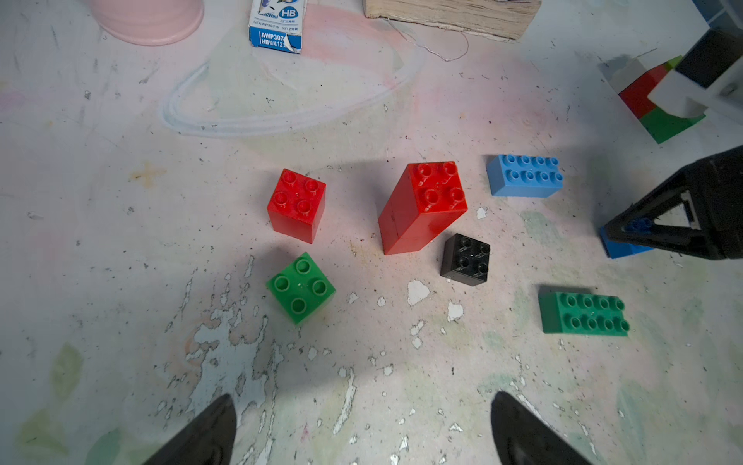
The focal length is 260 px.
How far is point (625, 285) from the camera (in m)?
0.257
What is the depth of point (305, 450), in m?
0.174
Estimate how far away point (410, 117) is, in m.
0.265
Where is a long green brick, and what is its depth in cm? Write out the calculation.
Pixel: (583, 314)
Edge pixels: (540, 311), (623, 315)
Size in pixels = √((623 − 540)² + (315 − 311)²) = 83 px
True size ≈ 7.0 cm
Distance from the camera = focal length × true size ÷ size in pixels = 260 × 7.0 ÷ 83 = 21.9 cm
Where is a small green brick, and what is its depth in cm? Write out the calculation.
Pixel: (300, 287)
Edge pixels: (285, 268), (317, 308)
Size in pixels = √((317 − 285)² + (308 − 268)²) = 51 px
True size ≈ 3.1 cm
Distance from the camera = focal length × true size ÷ size in pixels = 260 × 3.1 ÷ 51 = 15.8 cm
